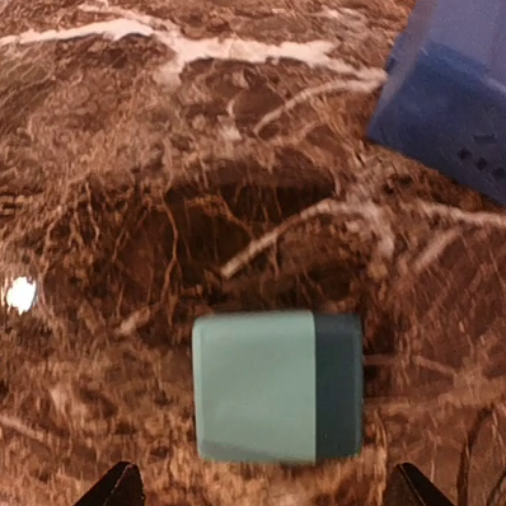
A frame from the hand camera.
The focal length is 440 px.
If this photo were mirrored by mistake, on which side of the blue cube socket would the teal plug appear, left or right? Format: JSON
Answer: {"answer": "right"}
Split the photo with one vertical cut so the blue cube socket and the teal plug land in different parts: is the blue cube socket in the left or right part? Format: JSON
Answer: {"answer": "right"}
